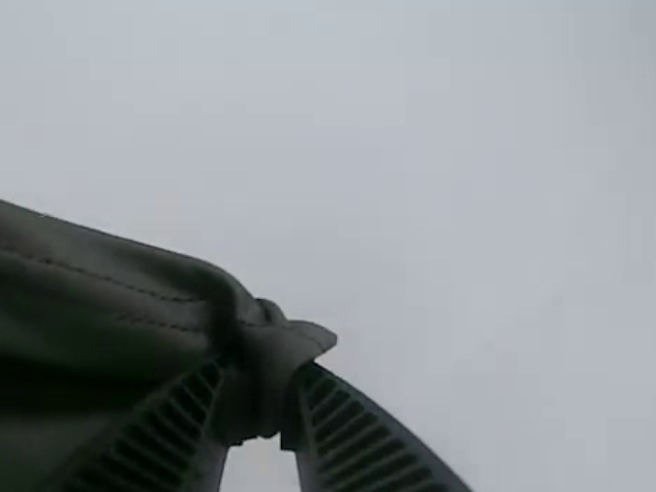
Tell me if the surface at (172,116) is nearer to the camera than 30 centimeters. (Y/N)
N
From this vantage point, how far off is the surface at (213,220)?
35.6 centimeters
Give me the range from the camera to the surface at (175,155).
35.6 centimeters
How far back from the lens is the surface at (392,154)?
37.8 centimeters
